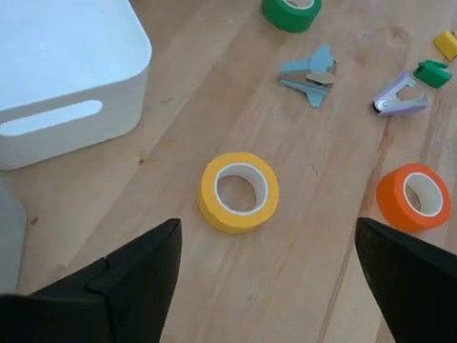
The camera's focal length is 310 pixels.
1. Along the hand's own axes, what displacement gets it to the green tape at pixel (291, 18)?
0.046 m to the right, 0.101 m up and 0.270 m forward
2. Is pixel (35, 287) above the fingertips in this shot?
no
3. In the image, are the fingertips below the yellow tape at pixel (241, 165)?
yes
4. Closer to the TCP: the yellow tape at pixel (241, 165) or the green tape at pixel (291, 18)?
the yellow tape
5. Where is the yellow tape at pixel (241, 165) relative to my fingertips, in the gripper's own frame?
0.009 m to the left, 0.021 m down and 0.135 m forward
